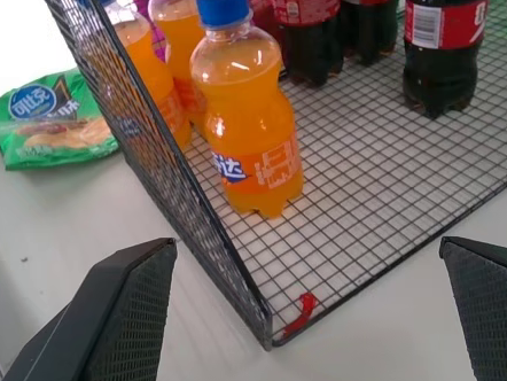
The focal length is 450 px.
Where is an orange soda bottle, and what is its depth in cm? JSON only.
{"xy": [238, 61], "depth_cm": 26.5}
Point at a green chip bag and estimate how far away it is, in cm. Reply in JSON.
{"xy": [46, 124], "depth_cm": 46.4}
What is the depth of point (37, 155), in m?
0.429
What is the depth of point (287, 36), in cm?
41.3
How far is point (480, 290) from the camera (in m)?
0.089
